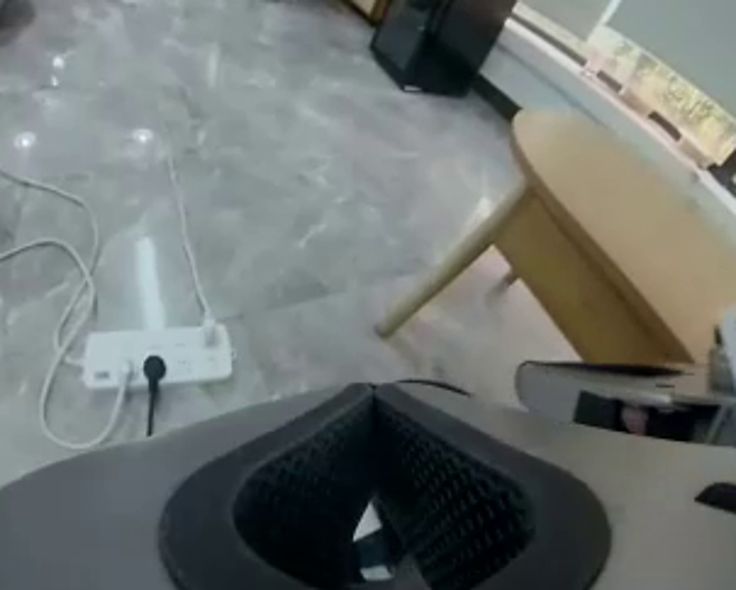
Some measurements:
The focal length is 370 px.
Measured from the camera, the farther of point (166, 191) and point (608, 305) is point (166, 191).
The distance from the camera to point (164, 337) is 54.2 centimetres.
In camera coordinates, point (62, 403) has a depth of 45.5 centimetres.
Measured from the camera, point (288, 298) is 69.5 centimetres away.
